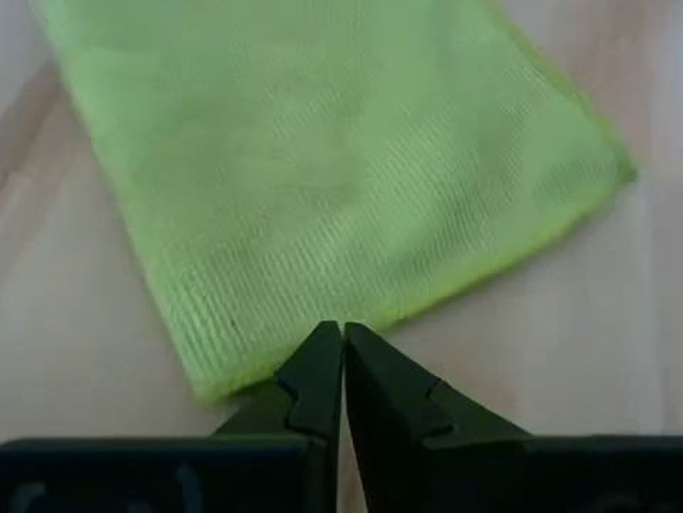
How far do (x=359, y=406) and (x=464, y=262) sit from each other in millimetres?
59

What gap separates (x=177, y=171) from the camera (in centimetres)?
11.9

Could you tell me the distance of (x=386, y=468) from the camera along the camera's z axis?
72 millimetres

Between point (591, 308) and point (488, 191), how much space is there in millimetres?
46

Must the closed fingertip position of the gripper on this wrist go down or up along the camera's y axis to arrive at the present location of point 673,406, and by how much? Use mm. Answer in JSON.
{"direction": "down", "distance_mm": 22}

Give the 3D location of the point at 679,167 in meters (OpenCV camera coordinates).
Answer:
(0.120, -0.032, 0.175)

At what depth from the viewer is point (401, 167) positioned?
0.137 meters

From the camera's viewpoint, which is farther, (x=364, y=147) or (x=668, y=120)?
(x=668, y=120)

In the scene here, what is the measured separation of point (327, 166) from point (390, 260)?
1.29 inches

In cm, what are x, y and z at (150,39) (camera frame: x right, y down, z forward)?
(-5.6, -6.4, 13.1)

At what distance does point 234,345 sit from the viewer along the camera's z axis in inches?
4.18

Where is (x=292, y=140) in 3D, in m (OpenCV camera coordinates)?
(-0.014, -0.034, 0.133)

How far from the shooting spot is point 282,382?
73 millimetres

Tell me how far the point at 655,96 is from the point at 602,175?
2.45 inches

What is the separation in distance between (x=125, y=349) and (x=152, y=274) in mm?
19

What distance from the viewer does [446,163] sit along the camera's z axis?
0.140 m

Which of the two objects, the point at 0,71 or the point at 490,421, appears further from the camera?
the point at 0,71

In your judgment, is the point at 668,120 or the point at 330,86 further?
the point at 668,120

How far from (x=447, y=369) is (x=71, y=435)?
9.0 centimetres

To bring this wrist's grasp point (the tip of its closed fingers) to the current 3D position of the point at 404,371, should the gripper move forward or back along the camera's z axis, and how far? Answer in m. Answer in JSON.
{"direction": "back", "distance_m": 0.030}

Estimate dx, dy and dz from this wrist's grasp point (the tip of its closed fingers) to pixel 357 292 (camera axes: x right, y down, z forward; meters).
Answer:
(0.004, -0.011, 0.009)

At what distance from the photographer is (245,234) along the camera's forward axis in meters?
0.118

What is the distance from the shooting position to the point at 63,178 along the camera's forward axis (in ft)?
0.375

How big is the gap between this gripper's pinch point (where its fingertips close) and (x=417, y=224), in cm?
4.1

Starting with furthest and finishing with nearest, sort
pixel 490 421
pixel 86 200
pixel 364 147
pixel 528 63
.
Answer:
1. pixel 528 63
2. pixel 364 147
3. pixel 86 200
4. pixel 490 421

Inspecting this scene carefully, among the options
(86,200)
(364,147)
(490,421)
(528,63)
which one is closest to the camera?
(490,421)

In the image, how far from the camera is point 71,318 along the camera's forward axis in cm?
10.3
